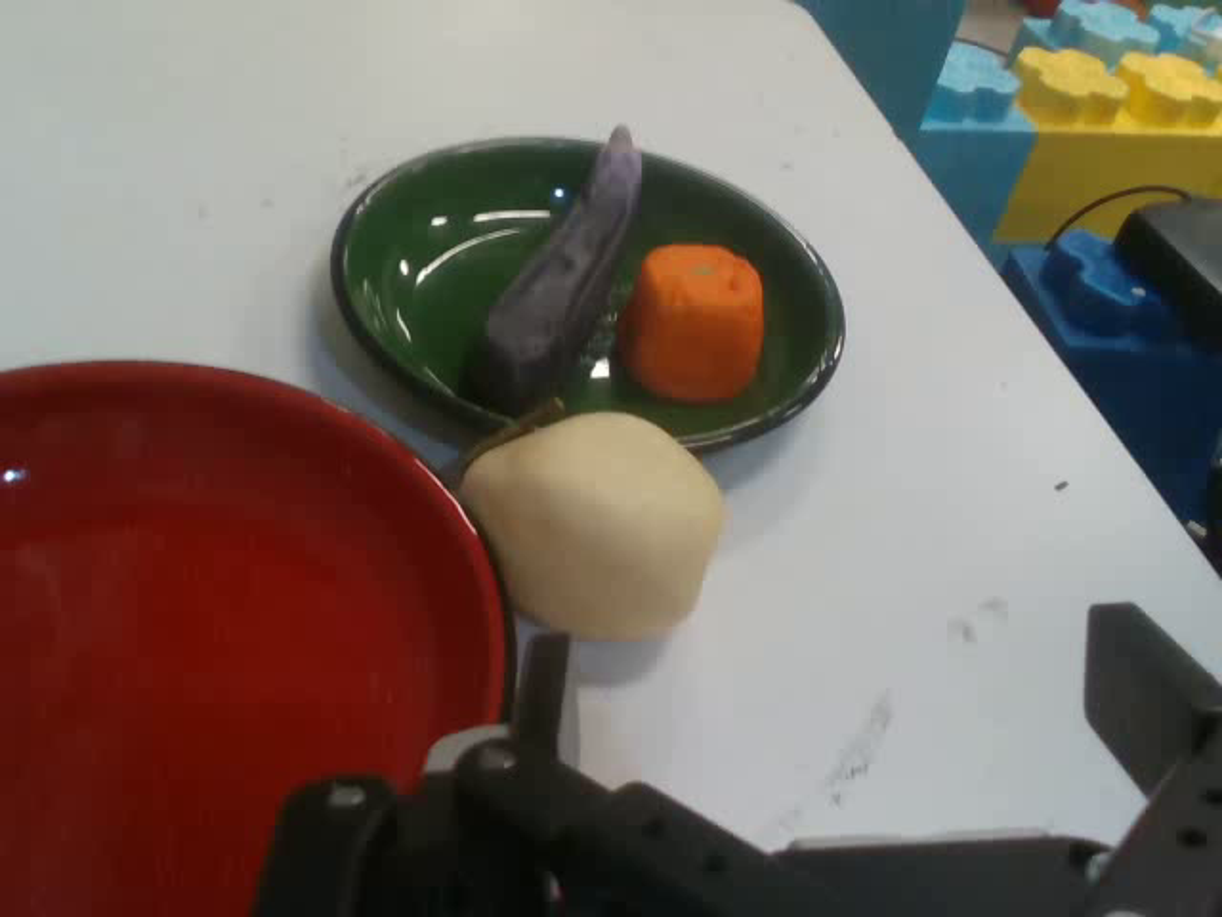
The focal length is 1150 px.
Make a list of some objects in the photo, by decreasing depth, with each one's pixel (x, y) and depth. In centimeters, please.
yellow toy block: [1158, 119], 140.0 cm
blue toy block: [972, 142], 131.9 cm
blue toy block: [896, 52], 121.0 cm
blue toy block: [1125, 344], 104.6 cm
green oval bowl: [421, 258], 53.6 cm
red plate: [222, 593], 38.8 cm

